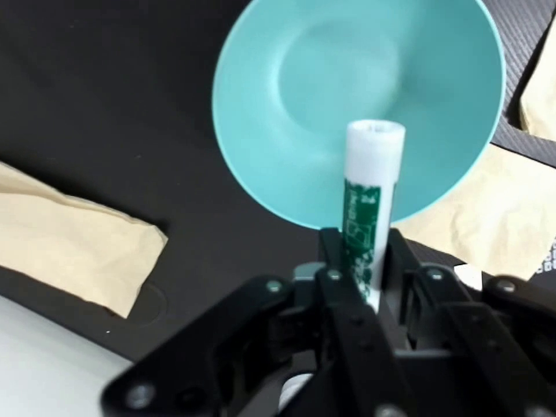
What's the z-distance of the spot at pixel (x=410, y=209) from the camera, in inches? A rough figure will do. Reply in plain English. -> The camera is 12 inches from the spot at pixel (x=410, y=209).
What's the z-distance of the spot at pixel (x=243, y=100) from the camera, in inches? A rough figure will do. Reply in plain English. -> The camera is 11 inches from the spot at pixel (x=243, y=100).
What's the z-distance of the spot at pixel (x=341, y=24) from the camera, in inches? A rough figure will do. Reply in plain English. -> The camera is 11 inches from the spot at pixel (x=341, y=24).
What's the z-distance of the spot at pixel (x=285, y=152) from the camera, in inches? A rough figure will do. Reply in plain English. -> The camera is 13 inches from the spot at pixel (x=285, y=152).
